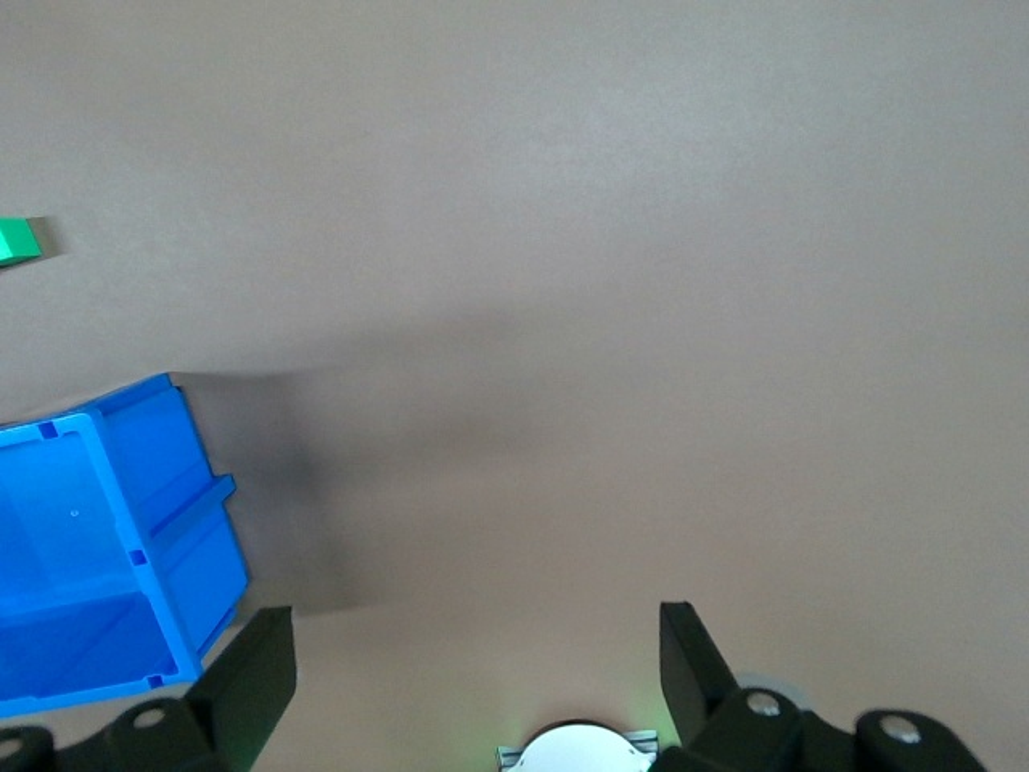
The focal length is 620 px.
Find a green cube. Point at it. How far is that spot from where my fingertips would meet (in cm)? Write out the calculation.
Where the fingertips would meet: pixel (477, 615), depth ~ 16.4 cm
Green cube: pixel (20, 245), depth ~ 56.0 cm
Ahead = object depth - fingertip depth = 56.0 - 16.4 = 39.6 cm
Right of the fingertips ~ -44.2 cm
Down from the fingertips ~ -19.0 cm
Distance = sqrt(ahead**2 + right**2 + down**2) = sqrt(39.6**2 + (-44.2)**2 + (-19.0)**2) = 62.3 cm
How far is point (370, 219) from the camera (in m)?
0.563
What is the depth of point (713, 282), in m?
0.563
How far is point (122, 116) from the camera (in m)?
0.548
